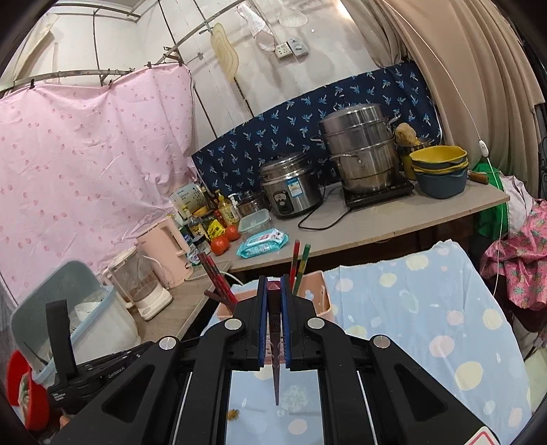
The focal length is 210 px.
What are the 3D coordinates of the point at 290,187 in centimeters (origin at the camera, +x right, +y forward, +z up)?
(6.4, 87.6, 17.6)

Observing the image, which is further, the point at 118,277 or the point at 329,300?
the point at 118,277

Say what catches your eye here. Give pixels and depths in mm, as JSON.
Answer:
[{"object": "dark red chopstick", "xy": [275, 349], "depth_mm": 106}, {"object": "lidded bin", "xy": [108, 332], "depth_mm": 364}, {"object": "holder", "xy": [321, 294], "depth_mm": 350}]

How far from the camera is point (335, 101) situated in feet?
2.918

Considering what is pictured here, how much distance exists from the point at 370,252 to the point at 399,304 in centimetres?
28.0

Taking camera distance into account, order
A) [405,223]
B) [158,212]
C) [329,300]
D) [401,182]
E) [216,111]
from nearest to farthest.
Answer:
[329,300] → [405,223] → [401,182] → [158,212] → [216,111]

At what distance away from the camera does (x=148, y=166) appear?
94.3 cm

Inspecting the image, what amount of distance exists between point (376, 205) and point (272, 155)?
64.0cm

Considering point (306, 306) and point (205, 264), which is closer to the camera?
point (306, 306)

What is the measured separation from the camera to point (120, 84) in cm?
72.1

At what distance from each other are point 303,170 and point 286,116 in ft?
1.169

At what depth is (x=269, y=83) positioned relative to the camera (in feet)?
3.332

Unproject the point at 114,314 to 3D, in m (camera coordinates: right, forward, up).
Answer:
(-0.418, 0.399, -0.218)

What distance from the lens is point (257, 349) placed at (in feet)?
0.226

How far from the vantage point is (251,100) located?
108.6cm

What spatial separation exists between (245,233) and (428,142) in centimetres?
89.2

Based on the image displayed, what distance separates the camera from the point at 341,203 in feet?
2.895

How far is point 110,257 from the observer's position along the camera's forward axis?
0.643 m
